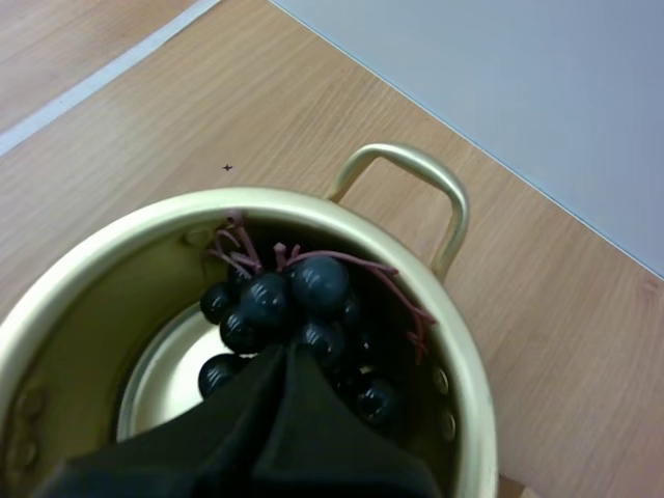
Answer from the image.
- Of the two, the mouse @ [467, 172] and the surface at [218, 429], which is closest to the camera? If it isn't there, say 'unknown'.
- unknown
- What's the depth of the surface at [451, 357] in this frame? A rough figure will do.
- Maybe 0.13 m.
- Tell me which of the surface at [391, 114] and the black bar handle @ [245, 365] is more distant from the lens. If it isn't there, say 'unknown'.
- unknown
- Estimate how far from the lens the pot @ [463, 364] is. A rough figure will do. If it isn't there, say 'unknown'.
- 0.13 m, roughly.
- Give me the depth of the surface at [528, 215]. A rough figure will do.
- Maybe 0.24 m.
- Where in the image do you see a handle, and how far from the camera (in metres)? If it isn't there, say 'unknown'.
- [414, 170], 0.14 m
